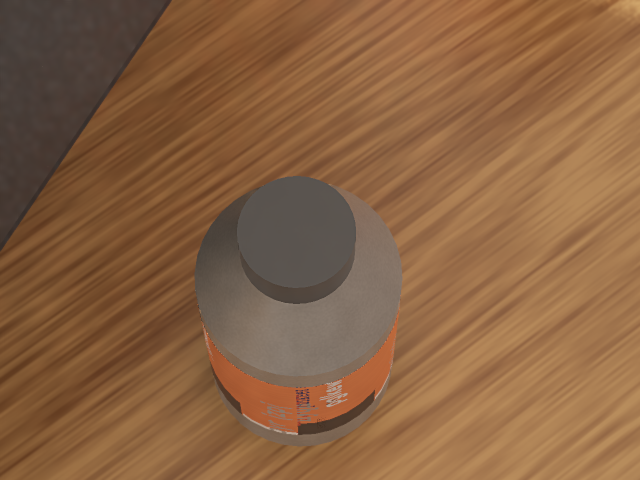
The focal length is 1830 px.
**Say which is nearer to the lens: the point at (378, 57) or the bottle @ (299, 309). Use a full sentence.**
Between the point at (378, 57) and the bottle @ (299, 309), the one more in the foreground is the bottle @ (299, 309).

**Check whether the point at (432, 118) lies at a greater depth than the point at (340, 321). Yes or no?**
yes

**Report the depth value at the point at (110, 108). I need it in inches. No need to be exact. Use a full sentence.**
The depth at the point at (110, 108) is 23 inches.

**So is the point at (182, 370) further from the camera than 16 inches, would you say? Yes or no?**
yes

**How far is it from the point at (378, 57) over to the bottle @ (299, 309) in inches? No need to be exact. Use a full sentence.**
Between the point at (378, 57) and the bottle @ (299, 309), the distance is 6 inches.

